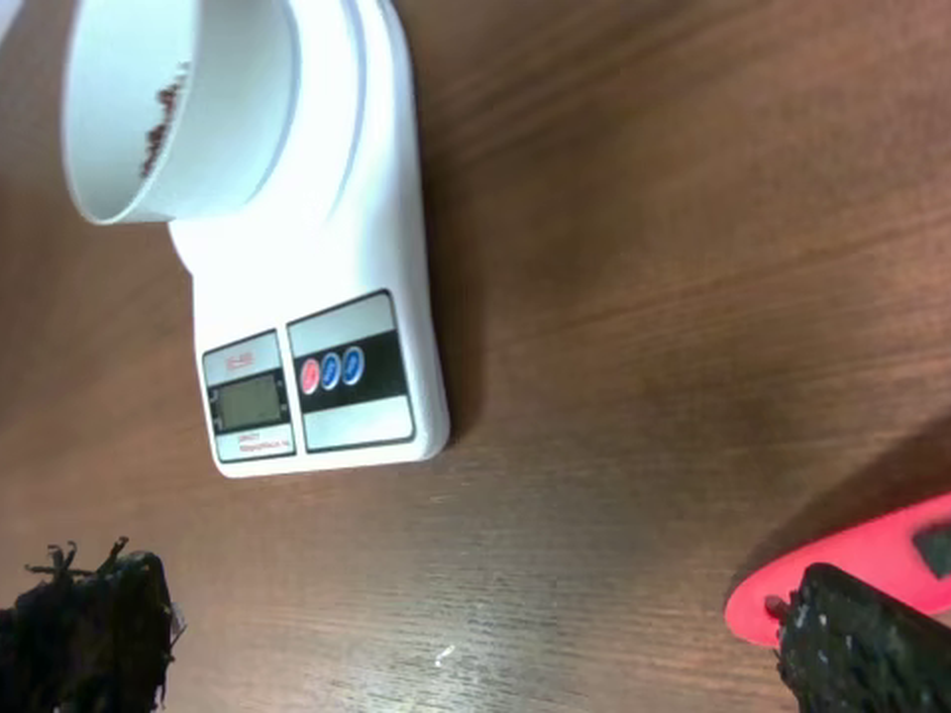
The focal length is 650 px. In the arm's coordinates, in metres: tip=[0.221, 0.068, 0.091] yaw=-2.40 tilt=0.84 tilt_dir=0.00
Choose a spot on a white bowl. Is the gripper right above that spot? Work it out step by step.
White bowl: pixel (147, 42)
Going straight down, the gripper lands at: (728, 513)
Offset right in the picture ≈ -0.223 m
Offset up in the picture ≈ 0.190 m
Picture right, in the arm's axes = (cos(yaw), sin(yaw)) = (cos(-2.40), sin(-2.40)) = (-0.737, -0.675)
Picture up, in the arm's axes = (-sin(yaw), cos(yaw)) = (0.675, -0.737)
Move = offset right * picture right + offset up * picture up = -0.223 * (-0.737, -0.675) + 0.190 * (0.675, -0.737) = (0.293, 0.010) m
Goal = tip + move = (0.221, 0.068) + (0.293, 0.010) = (0.514, 0.078) m
Length of the move = sqrt(0.293^2 + 0.010^2) = 0.293 m
Lined up (within 0.02 m)? 0.293 >= 0.02, so no
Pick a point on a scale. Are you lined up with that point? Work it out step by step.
Scale: pixel (316, 339)
Going straight down, the gripper lands at: (728, 513)
Offset right in the picture ≈ -0.155 m
Offset up in the picture ≈ 0.057 m
Picture right, in the arm's axes = (cos(yaw), sin(yaw)) = (cos(-2.40), sin(-2.40)) = (-0.737, -0.675)
Picture up, in the arm's axes = (-sin(yaw), cos(yaw)) = (0.675, -0.737)
Move = offset right * picture right + offset up * picture up = -0.155 * (-0.737, -0.675) + 0.057 * (0.675, -0.737) = (0.153, 0.063) m
Goal = tip + move = (0.221, 0.068) + (0.153, 0.063) = (0.374, 0.131) m
Length of the move = sqrt(0.153^2 + 0.063^2) = 0.165 m
Lined up (within 0.02 m)? 0.165 >= 0.02, so no
